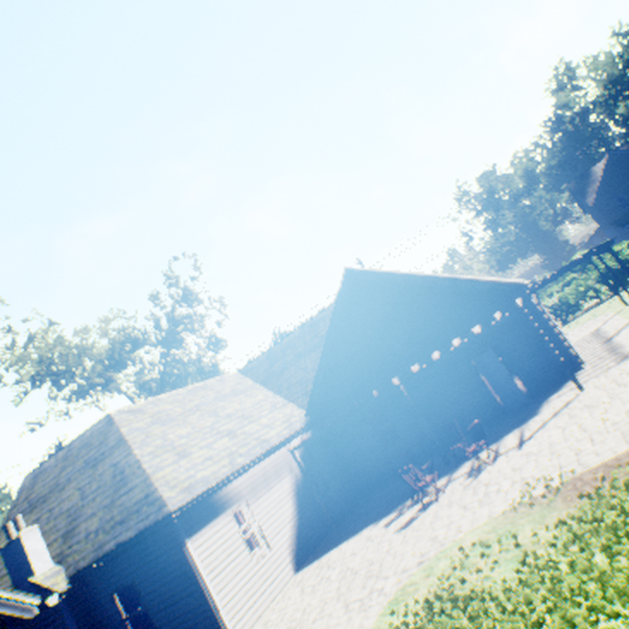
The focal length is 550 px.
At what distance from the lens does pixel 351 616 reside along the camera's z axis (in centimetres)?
1161

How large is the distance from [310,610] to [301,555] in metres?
4.99

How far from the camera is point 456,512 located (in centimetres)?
1369

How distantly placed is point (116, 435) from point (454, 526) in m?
12.5

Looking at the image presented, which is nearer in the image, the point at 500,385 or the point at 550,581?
the point at 550,581

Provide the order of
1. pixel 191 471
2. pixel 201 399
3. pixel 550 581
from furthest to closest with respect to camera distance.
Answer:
pixel 201 399 > pixel 191 471 > pixel 550 581

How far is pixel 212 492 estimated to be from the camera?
52.1 feet

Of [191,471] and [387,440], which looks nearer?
[191,471]

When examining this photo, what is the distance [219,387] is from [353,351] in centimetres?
773

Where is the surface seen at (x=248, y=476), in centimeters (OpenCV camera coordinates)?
(-217, 510, 1831)

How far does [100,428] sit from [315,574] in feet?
33.7

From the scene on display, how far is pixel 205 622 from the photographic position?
1469 centimetres

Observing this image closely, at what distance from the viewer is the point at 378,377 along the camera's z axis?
23.0m

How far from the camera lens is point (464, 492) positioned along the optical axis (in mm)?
14839

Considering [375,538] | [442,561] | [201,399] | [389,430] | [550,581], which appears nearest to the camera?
[550,581]

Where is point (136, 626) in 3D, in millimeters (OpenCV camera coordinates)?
(-4902, 8391, 15946)

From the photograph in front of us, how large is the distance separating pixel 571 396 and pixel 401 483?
21.9ft

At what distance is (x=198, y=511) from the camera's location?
1570cm

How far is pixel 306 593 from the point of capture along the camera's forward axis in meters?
14.9

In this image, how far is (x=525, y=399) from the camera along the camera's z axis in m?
20.4

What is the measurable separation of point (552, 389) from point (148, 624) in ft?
48.2

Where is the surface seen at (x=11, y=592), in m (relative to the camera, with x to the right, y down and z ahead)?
(-5.33, 4.79, 10.05)

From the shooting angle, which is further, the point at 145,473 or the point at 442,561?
the point at 145,473
